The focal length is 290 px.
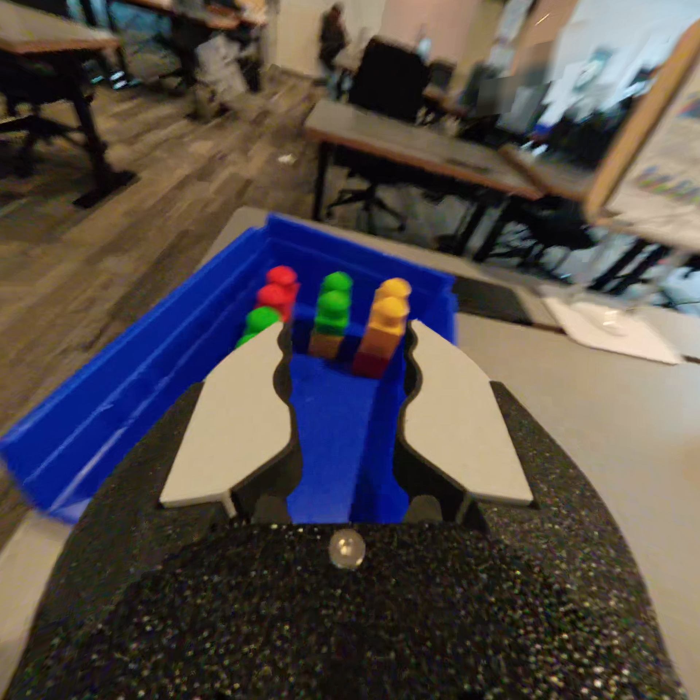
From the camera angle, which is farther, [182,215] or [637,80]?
[637,80]

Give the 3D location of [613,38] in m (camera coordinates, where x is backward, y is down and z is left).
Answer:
(-4.321, -4.583, -3.870)

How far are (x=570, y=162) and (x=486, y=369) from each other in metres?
2.517

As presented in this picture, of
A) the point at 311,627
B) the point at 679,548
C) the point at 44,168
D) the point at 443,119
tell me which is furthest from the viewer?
the point at 443,119

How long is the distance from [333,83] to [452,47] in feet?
10.389

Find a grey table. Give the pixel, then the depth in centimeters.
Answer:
(568, 435), 34.5 centimeters

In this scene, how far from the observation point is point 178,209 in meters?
1.913

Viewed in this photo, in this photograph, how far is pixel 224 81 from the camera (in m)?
3.087

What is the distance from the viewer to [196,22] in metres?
2.859

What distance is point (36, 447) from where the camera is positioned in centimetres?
14.1

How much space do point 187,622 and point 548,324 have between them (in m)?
0.590

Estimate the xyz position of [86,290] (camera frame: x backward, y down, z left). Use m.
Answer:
(-1.307, -0.267, 1.172)

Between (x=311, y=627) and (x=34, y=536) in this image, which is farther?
(x=34, y=536)

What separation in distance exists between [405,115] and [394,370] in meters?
2.782

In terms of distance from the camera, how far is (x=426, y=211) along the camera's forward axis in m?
2.920

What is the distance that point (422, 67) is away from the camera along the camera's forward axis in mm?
2329

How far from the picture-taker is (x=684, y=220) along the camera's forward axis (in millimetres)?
455

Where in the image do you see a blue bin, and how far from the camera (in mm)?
(125, 382), 178 mm

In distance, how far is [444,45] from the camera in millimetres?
4948
